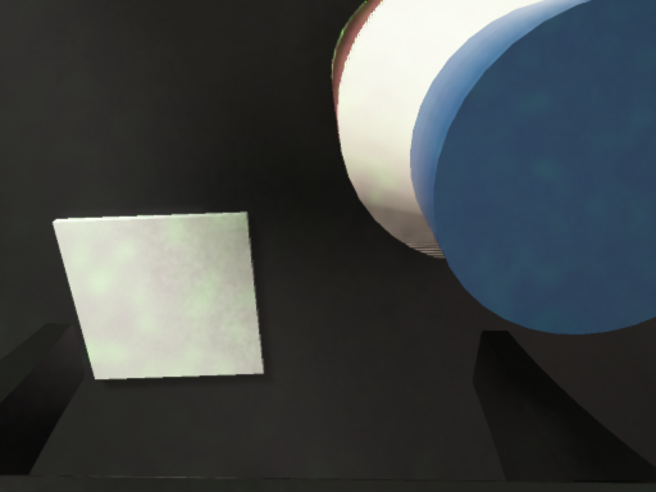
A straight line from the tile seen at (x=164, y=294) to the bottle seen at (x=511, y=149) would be 135 mm long.
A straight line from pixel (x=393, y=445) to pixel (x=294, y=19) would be 146 mm long.
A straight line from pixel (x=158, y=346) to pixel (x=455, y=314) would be 97 mm long.
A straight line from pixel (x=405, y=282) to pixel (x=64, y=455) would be 140 mm long.
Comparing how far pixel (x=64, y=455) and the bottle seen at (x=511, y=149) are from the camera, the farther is pixel (x=64, y=455).
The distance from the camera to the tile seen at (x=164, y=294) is 158 mm.
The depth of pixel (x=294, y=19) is 130 mm.
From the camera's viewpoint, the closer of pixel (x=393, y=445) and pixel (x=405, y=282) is pixel (x=405, y=282).
